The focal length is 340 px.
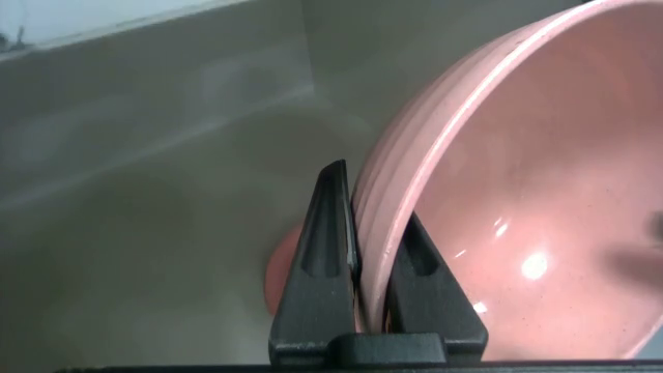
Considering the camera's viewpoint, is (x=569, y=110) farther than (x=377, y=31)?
No

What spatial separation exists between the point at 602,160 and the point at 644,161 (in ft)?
0.044

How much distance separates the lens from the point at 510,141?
149 mm

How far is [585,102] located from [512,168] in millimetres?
38

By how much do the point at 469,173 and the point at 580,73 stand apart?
0.179 feet

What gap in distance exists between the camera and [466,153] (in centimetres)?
14.8

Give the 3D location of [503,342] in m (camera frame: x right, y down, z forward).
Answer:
(0.076, 0.065, 0.148)

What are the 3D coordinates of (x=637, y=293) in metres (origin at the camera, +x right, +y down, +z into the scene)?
(0.129, 0.042, 0.141)

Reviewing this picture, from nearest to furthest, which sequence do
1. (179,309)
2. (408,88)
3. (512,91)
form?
(512,91)
(179,309)
(408,88)

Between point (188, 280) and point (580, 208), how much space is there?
0.325 m

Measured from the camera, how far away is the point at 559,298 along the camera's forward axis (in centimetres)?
15.2

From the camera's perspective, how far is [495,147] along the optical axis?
0.151m

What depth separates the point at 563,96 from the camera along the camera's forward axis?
0.433ft

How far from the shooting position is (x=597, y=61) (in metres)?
0.116

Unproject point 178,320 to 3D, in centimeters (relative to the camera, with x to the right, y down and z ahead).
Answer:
(-13.9, 11.7, 31.1)

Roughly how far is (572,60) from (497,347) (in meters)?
0.118

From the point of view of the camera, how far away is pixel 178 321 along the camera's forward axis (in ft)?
1.019

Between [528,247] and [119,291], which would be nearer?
[528,247]

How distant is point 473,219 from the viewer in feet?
0.527

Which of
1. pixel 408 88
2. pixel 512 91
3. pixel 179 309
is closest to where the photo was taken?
pixel 512 91

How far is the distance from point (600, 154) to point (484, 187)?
0.156ft

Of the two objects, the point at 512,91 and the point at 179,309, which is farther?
the point at 179,309

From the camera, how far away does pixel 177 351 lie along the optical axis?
293mm
